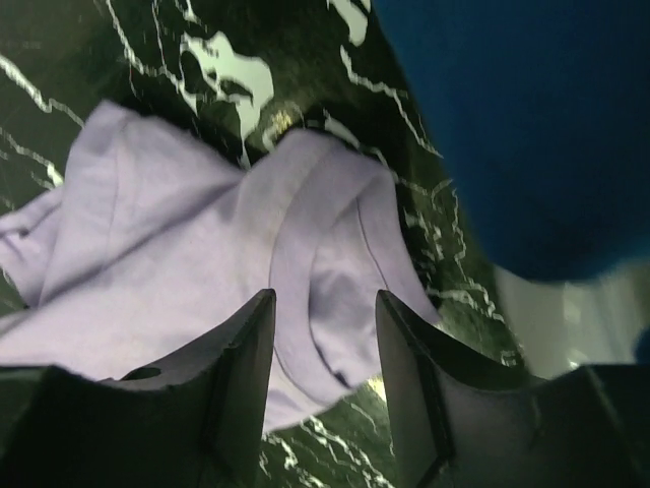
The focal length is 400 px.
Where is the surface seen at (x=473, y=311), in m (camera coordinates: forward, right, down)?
(0.207, 0.075, 0.033)

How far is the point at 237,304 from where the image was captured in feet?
0.628

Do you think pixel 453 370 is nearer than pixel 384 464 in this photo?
Yes

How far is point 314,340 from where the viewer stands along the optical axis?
19.5cm

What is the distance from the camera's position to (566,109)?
0.134 m

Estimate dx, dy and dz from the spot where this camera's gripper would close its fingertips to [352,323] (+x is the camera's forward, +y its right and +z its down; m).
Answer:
(0.042, 0.013, 0.017)

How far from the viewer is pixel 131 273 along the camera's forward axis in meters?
0.194

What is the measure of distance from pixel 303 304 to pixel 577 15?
0.476 ft

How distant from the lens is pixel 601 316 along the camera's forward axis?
192 millimetres

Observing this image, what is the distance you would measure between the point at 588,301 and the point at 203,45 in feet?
0.674

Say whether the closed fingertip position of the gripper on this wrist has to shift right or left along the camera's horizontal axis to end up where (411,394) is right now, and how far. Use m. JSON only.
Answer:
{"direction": "right", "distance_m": 0.020}

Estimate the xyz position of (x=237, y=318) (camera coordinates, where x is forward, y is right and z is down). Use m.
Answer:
(0.113, -0.026, 0.020)

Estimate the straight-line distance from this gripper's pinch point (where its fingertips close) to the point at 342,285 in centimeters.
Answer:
3.9

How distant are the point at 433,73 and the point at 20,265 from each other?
0.268m

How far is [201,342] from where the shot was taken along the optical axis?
95mm

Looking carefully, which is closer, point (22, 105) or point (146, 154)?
point (146, 154)

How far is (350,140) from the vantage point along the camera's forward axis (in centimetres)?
16.5

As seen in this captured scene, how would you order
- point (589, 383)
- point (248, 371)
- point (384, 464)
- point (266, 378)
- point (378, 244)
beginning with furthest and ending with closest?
point (384, 464) > point (378, 244) > point (266, 378) > point (248, 371) > point (589, 383)

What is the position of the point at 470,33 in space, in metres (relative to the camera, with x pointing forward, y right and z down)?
(0.130, 0.047, -0.071)

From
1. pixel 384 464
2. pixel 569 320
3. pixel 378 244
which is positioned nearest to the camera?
pixel 378 244

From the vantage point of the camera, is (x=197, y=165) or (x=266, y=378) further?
(x=197, y=165)

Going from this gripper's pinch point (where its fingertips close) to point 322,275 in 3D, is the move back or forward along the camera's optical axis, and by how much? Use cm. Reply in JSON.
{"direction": "forward", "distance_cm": 3.4}

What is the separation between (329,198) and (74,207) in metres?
0.126

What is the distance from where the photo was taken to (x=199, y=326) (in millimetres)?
210

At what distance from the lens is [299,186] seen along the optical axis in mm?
157

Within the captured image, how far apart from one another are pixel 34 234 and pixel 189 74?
13.7 cm

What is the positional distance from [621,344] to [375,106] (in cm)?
17.2
